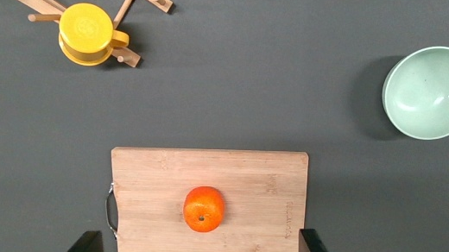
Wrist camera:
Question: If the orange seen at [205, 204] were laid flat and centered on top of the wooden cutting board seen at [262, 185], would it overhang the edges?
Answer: no

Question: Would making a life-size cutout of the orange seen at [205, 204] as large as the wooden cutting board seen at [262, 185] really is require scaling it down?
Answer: no

